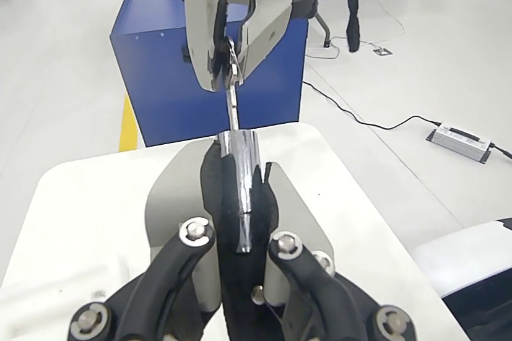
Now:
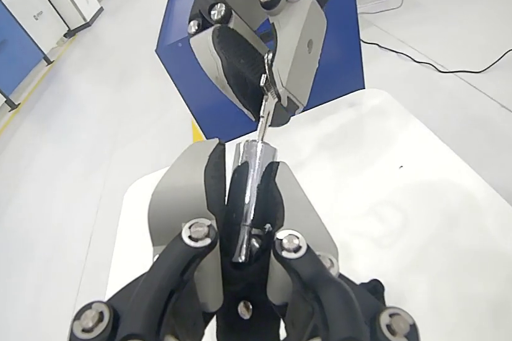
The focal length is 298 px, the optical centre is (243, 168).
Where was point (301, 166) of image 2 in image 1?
hidden
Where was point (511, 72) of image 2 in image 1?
[412, 134]
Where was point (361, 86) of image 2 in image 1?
[296, 119]
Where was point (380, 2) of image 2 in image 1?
[320, 49]
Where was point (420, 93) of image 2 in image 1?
[339, 136]
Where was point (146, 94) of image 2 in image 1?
[76, 76]
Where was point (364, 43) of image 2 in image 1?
[303, 82]
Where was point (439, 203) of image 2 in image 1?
[346, 230]
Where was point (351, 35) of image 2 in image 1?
[297, 72]
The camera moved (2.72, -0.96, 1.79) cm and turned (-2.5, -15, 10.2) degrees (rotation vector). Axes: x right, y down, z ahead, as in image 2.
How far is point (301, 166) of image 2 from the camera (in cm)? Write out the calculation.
Match in image 1: hidden, so can't triangulate
Estimated depth ~ 53.4 cm
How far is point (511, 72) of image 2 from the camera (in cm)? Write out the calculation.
Match in image 1: (412, 134)
Lens distortion: too large to triangulate
Estimated depth ~ 130.3 cm
